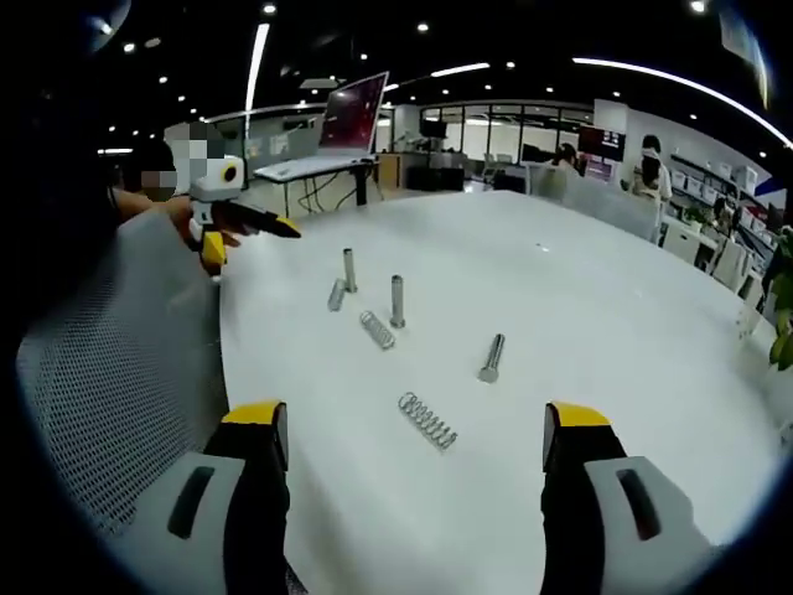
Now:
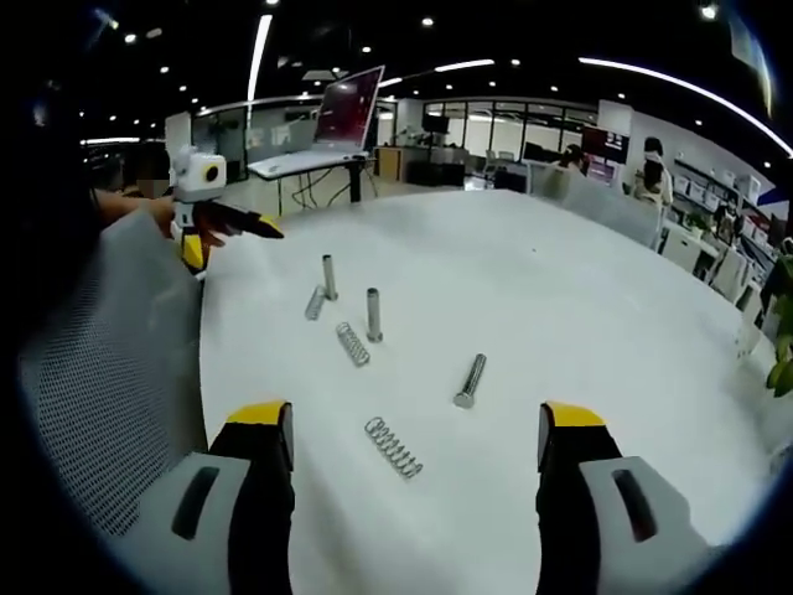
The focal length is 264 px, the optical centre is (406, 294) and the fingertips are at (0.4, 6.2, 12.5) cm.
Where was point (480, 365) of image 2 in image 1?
[500, 344]
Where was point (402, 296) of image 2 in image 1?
[419, 287]
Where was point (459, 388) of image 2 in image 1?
[482, 364]
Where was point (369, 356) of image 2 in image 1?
[394, 340]
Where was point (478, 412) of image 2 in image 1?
[501, 385]
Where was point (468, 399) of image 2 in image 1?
[493, 372]
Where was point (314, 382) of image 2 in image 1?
[339, 368]
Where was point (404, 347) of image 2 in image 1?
[426, 332]
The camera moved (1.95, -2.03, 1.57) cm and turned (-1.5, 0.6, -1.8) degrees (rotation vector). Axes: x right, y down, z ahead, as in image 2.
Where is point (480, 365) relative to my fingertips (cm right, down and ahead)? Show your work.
Same point in image 1: (500, 344)
Lens distortion: small
Without the rotation = (500, 344) rotated by (1.5, -0.6, 1.8) degrees = (495, 340)
Parallax in y = 340 - 365 = -25 px
Pixels from centre = 340 - 294 = 46 px
Depth = (focal length · move down - pixels from centre · move ahead) / parallax = (264 · (-2.03) - 46 · 1.57) / (-25) = (-535.92 - 72.22) / (-25) = -608.14 / (-25) = 24.3 cm
Right of the camera ≈ 7.3 cm
Down from the camera ≈ 6.9 cm
Offset = (right, down, depth) - fingertips = (7.3, 6.9, 24.3) - (0.4, 6.2, 12.5) = (6.9, 0.7, 11.8) cm
If I closed now, would that point be between the fingertips? no
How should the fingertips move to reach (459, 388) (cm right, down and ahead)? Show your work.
Same point in image 1: (482, 364)
Lens distortion: small
Without the rotation = (482, 364) rotated by (1.5, -0.6, 1.8) degrees = (476, 359)
Parallax in y = 359 - 388 = -29 px
Pixels from centre = 359 - 294 = 65 px
Depth = (focal length · move down - pixels from centre · move ahead) / parallax = (264 · (-2.03) - 65 · 1.57) / (-29) = (-535.92 - 102.05) / (-29) = -637.97 / (-29) = 22.0 cm
Right of the camera ≈ 4.7 cm
Down from the camera ≈ 8.3 cm
Offset = (right, down, depth) - fingertips = (4.7, 8.3, 22.0) - (0.4, 6.2, 12.5) = (4.3, 2.1, 9.5) cm
If I closed now, would that point be between the fingertips? no
